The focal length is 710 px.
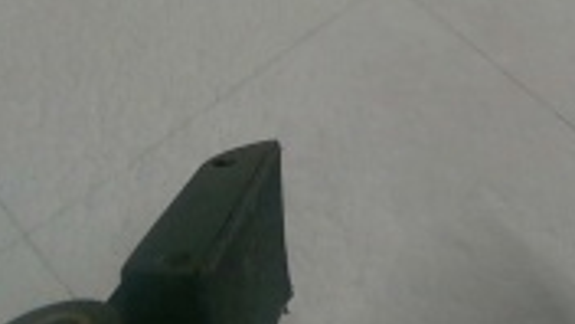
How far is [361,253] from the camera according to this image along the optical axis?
0.442 feet

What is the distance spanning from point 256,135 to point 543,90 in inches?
2.44

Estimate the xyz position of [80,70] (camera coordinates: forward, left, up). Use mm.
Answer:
(161, 43, 20)

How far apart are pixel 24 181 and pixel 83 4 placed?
0.145ft

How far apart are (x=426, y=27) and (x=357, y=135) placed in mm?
32

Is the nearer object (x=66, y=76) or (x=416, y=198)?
(x=416, y=198)

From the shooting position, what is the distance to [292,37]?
16.0cm

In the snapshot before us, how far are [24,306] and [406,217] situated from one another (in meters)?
0.071

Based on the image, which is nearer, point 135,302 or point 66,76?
point 135,302

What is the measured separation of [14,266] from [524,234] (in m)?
0.096

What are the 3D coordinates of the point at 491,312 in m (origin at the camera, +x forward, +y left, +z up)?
(0.126, -0.037, -0.028)

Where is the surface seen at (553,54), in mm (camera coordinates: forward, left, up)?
(151, -59, 24)

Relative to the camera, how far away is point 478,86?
149 mm

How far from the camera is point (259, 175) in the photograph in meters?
0.091

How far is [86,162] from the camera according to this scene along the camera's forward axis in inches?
5.92

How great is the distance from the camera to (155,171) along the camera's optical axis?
148 millimetres

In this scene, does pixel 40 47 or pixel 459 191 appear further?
pixel 40 47

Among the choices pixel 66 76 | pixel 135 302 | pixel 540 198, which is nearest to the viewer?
pixel 135 302

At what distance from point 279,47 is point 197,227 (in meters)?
0.087

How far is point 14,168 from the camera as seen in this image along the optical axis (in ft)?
0.496

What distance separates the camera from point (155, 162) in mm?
149

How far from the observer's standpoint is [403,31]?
0.158 m

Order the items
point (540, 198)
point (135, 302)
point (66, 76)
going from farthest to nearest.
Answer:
1. point (66, 76)
2. point (540, 198)
3. point (135, 302)
